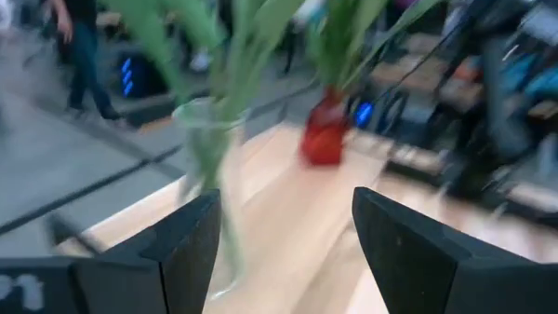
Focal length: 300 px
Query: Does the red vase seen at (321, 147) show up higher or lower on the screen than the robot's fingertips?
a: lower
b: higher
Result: b
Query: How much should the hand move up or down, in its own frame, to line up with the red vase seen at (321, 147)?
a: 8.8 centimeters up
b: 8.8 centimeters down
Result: b
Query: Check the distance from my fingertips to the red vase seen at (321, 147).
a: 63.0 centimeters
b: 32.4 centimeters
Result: b
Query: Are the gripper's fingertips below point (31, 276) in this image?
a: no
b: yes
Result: a
